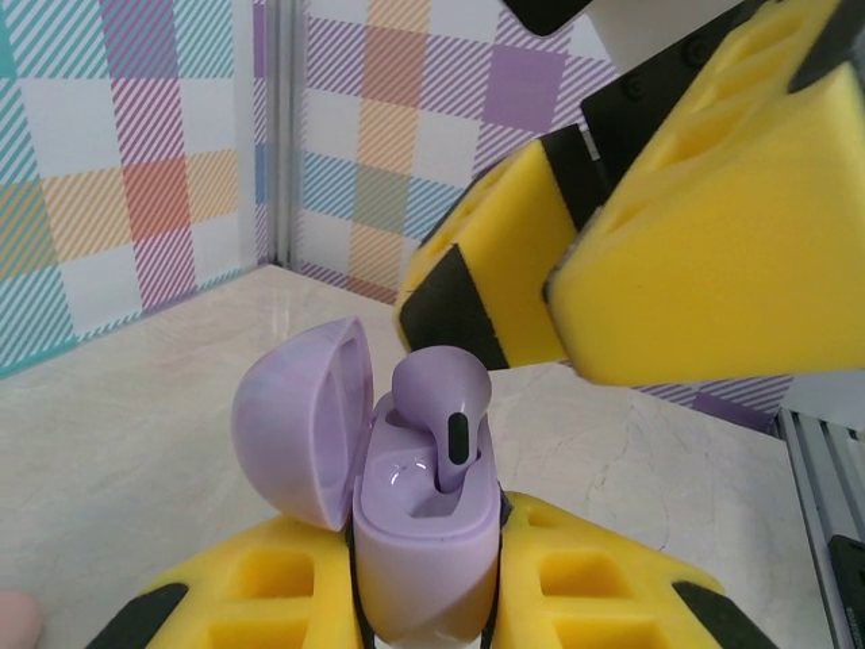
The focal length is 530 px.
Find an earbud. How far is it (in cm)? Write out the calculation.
Location: (442, 386)
Edges: (419, 350), (476, 451)
Size in pixels = √((476 - 419)² + (451 - 350)²) = 116 px
Real size ≈ 1.9 cm
Distance = focal length × real size / size in pixels = 530 × 1.9 / 116 = 8.7 cm
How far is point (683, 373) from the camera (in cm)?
6.4
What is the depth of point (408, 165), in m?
0.733
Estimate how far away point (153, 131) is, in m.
0.602
